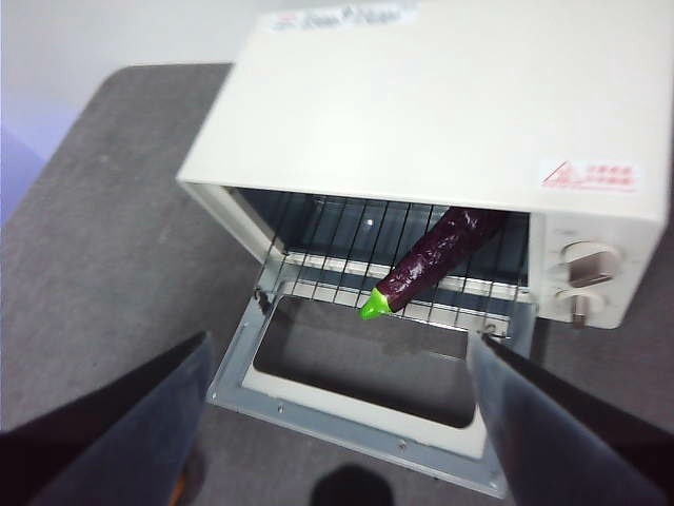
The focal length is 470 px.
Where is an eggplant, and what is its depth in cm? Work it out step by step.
Position in the image: (434, 258)
Edge pixels: (416, 244), (444, 276)
Size in the image = √((444 - 416)² + (276 - 244)²) = 43 px
True size ≈ 3.7 cm
Depth = focal length · true size / size in the image = 470 · 3.7 / 43 = 40.4 cm
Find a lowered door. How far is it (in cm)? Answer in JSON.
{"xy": [353, 405], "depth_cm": 43.1}
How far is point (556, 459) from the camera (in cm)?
9.0
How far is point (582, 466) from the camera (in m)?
0.083
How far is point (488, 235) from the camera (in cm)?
39.9
